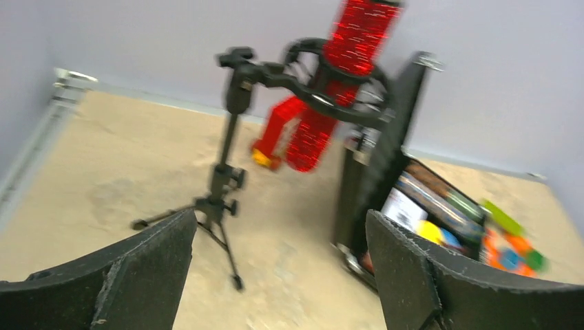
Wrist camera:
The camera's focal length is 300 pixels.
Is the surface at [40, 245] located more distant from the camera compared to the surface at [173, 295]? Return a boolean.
True
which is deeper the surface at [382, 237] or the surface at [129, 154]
The surface at [129, 154].
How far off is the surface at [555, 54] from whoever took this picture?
Approximately 52.4 centimeters.
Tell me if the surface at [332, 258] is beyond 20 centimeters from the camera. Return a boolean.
True
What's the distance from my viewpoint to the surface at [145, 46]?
Approximately 48.2 centimeters.
